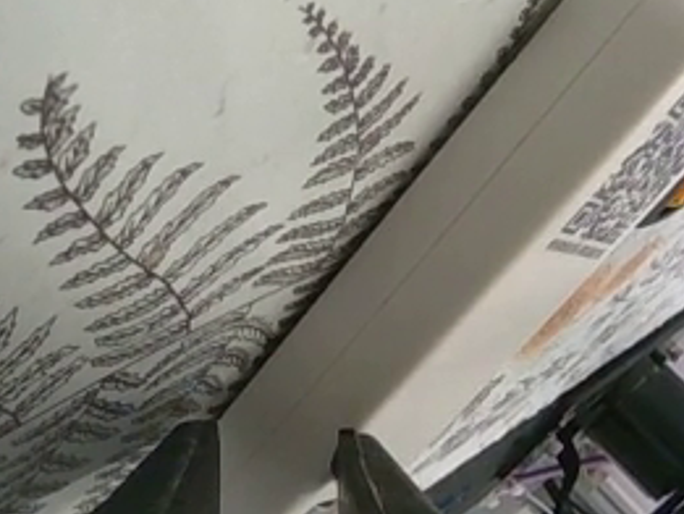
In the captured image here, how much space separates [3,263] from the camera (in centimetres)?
9.0

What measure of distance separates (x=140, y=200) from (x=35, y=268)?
0.012 metres

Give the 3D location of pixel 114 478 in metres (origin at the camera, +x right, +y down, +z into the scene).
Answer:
(-0.034, 0.033, 0.148)

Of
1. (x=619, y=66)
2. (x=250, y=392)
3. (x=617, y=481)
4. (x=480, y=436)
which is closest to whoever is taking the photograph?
(x=619, y=66)

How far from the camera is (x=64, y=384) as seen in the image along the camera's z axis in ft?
0.379

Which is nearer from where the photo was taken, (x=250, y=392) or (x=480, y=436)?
(x=250, y=392)

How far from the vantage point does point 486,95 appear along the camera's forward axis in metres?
0.139

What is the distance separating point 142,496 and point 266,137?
0.040 metres

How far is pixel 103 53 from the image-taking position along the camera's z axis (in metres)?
0.080

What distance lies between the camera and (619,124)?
0.131 metres

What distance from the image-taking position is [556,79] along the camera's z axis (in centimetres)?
13.4

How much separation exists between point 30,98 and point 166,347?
5.6 cm

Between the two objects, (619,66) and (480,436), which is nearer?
(619,66)

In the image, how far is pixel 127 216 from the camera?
99mm

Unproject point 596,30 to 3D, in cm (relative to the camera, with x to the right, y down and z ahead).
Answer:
(3.2, -2.8, 13.2)

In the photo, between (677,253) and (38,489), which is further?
(677,253)

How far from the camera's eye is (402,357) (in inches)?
5.69

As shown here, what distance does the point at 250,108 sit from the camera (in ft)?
0.334

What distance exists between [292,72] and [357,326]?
0.177ft

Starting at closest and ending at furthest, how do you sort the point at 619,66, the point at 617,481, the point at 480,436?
1. the point at 619,66
2. the point at 480,436
3. the point at 617,481

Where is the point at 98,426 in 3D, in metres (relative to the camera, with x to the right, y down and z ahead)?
(-0.032, 0.022, 0.130)

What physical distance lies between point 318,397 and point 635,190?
0.053m

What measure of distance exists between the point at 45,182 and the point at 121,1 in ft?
0.058
